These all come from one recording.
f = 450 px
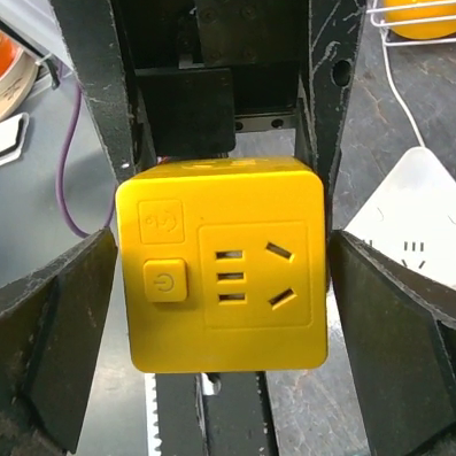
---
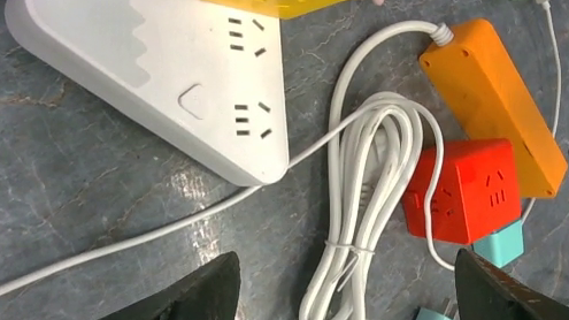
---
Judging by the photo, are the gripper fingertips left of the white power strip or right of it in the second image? right
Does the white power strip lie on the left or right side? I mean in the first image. right
